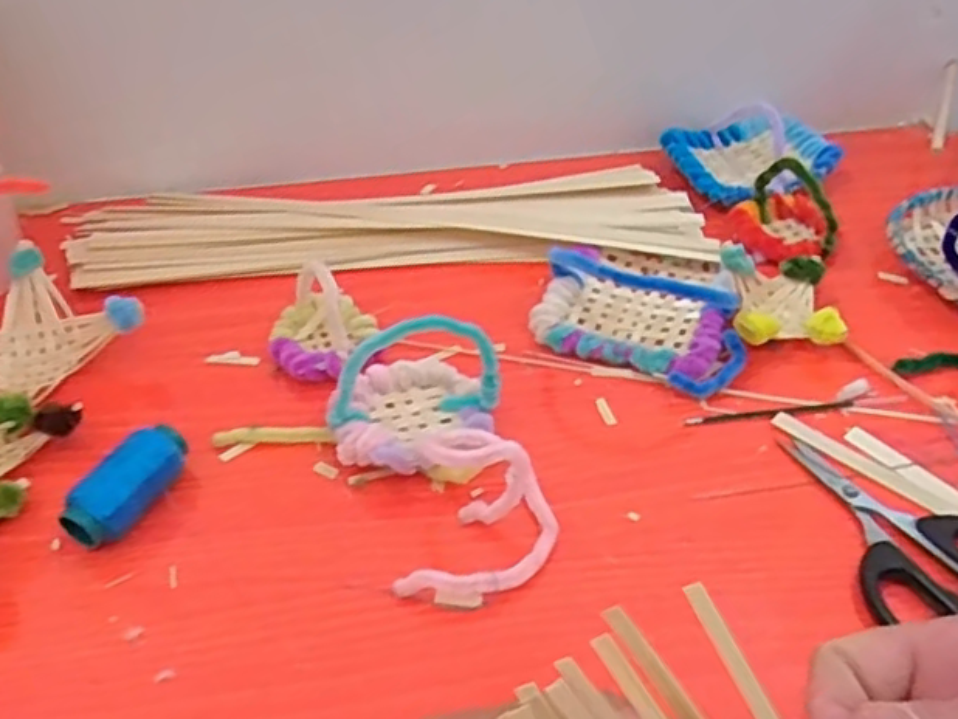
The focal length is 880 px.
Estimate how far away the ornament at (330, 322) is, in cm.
42.7
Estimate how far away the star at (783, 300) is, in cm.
44.1
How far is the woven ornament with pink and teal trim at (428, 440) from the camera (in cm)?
35.8
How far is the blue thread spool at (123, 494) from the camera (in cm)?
35.8
